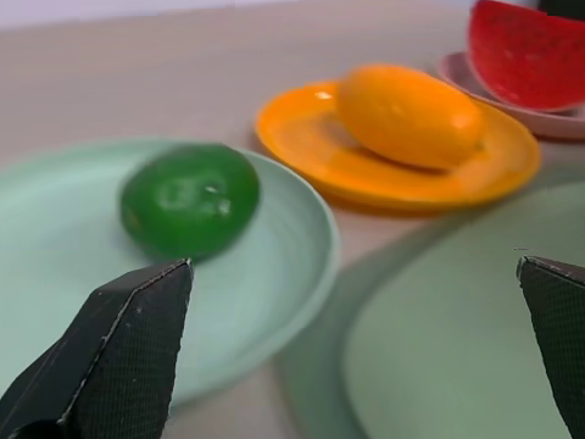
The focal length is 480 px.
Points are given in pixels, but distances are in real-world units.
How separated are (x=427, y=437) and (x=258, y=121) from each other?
237 mm

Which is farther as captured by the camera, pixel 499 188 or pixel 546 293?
pixel 499 188

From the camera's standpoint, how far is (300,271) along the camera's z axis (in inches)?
8.80

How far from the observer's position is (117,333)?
0.069 meters

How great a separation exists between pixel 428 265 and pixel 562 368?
0.157 m

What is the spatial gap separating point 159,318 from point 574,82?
1.375ft

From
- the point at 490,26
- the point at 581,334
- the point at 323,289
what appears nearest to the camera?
the point at 581,334

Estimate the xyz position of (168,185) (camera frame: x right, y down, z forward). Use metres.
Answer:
(-0.057, -0.015, 0.225)

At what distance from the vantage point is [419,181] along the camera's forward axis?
305mm

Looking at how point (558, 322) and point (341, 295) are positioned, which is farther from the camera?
point (341, 295)

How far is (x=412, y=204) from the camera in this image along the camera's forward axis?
27.0cm

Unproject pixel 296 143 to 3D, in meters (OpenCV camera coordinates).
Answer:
(0.003, -0.053, 0.337)

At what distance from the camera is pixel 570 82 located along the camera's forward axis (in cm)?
39.1

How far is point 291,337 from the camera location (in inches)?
7.63

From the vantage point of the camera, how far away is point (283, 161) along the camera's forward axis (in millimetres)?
297

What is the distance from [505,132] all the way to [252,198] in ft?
0.682

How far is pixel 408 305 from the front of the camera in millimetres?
212

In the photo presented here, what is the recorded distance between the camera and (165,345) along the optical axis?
0.086 m

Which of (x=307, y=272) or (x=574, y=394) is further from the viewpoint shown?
(x=307, y=272)

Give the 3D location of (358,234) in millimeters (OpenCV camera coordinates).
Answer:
(36, 8, 259)

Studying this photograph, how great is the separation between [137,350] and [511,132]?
33.6 centimetres

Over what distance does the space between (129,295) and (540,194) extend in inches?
11.56

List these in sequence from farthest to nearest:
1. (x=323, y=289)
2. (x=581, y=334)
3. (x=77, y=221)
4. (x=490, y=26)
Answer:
(x=490, y=26) → (x=77, y=221) → (x=323, y=289) → (x=581, y=334)
